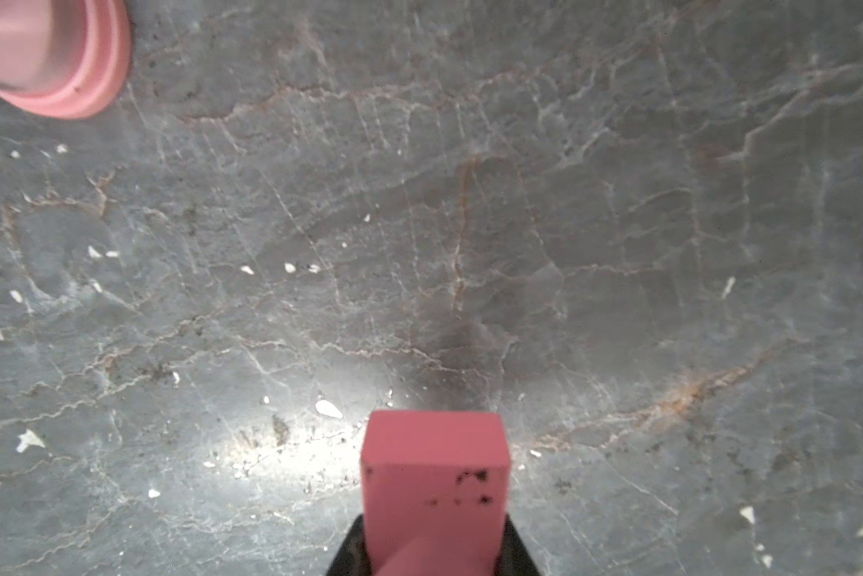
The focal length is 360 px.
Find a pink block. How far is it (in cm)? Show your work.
Location: (435, 458)
Endpoints: (365, 530), (503, 530)
Size in the image = 503 − 365 = 138 px
Physical size ≈ 2.8 cm
Depth = focal length × physical size ÷ size in the image = 360 × 2.8 ÷ 138 = 7.3 cm
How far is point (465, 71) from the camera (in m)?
0.10
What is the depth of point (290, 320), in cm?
11.8
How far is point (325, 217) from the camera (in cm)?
10.9
